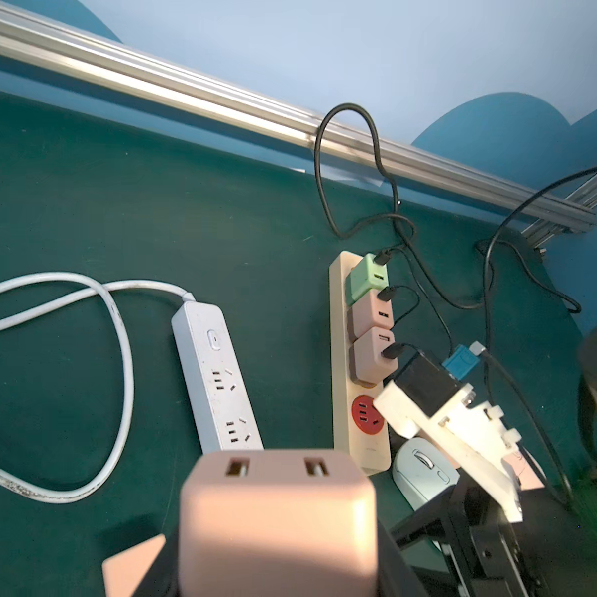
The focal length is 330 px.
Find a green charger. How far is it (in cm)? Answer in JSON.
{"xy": [368, 277], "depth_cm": 33.8}
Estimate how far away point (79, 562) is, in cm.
22.3
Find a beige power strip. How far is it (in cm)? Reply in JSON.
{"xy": [341, 361], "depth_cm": 35.0}
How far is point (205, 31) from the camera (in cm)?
36.1
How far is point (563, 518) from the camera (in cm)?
17.3
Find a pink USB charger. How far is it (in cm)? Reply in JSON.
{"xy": [276, 517], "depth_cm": 6.7}
